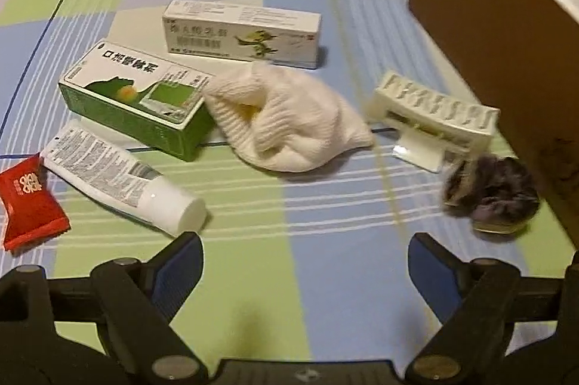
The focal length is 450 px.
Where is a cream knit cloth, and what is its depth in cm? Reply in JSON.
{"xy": [286, 124], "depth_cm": 26.5}
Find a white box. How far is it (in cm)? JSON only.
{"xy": [243, 33], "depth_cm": 33.5}
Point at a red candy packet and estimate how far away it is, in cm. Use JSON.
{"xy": [27, 195], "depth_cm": 23.9}
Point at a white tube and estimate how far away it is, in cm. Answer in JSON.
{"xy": [122, 179], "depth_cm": 25.9}
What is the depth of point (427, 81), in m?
0.358
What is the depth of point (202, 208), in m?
0.251
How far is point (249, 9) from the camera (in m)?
0.341
